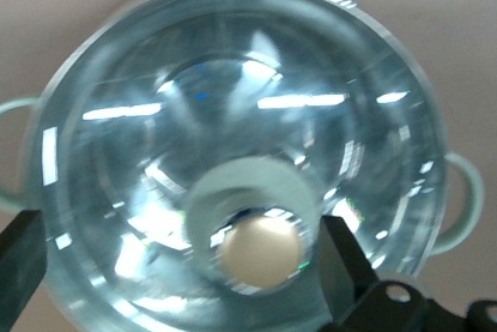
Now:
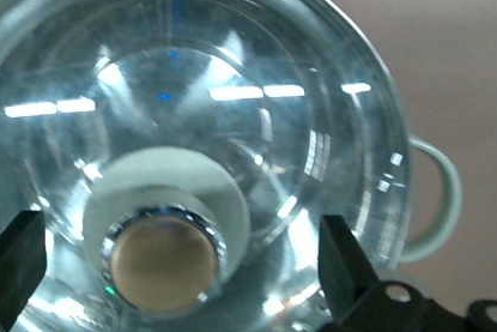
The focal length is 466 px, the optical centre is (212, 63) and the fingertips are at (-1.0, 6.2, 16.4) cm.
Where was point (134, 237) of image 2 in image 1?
[241, 230]
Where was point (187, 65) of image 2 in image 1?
[240, 76]
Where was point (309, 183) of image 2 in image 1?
[343, 184]
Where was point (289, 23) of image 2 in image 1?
[331, 41]
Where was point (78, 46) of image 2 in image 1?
[146, 63]
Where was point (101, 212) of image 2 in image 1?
[204, 208]
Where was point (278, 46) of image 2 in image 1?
[319, 60]
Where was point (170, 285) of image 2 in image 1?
[267, 267]
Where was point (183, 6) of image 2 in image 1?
[238, 26]
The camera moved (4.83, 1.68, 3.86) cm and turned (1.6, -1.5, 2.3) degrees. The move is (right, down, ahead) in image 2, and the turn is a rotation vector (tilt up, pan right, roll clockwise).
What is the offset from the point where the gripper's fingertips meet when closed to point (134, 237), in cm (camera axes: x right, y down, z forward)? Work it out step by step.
Same point in image 1: (241, 230)
Lens distortion: small
Without the rotation = (241, 230) rotated by (-1.6, 1.5, -2.3) degrees = (261, 244)
Parallax in x = 261 - 134 = 127 px
Pixels from centre = 261 - 212 = 49 px
Depth = (focal length * move right - pixels from centre * move ahead) / parallax = (466 * 4.83 - 49 * 3.86) / 127 = (2250.78 - 189.14) / 127 = 2061.64 / 127 = 16.2 cm
Right of the camera = (x - centre x) * depth / focal length = (134 - 212) * 16.2 / 466 = -2.7 cm
Down from the camera = (y - centre y) * depth / focal length = (237 - 63) * 16.2 / 466 = 6.0 cm
Offset = (right, down, depth) - fingertips = (-2.7, 6.0, 16.2) - (-1.0, 6.2, 16.4) = (-1.7, -0.2, -0.2) cm
Between the fingers? yes
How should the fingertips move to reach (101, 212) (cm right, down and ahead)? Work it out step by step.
Same point in image 1: (204, 208)
Lens distortion: small
Without the rotation = (204, 208) rotated by (-1.6, 1.5, -2.3) degrees = (222, 222)
Parallax in x = 222 - 101 = 121 px
Pixels from centre = 222 - 212 = 10 px
Depth = (focal length * move right - pixels from centre * move ahead) / parallax = (466 * 4.83 - 10 * 3.86) / 121 = (2250.78 - 38.6) / 121 = 2212.18 / 121 = 18.3 cm
Right of the camera = (x - centre x) * depth / focal length = (101 - 212) * 18.3 / 466 = -4.4 cm
Down from the camera = (y - centre y) * depth / focal length = (212 - 63) * 18.3 / 466 = 5.9 cm
Offset = (right, down, depth) - fingertips = (-4.4, 5.9, 18.3) - (-1.0, 6.2, 16.4) = (-3.4, -0.3, 1.9) cm
Between the fingers? no
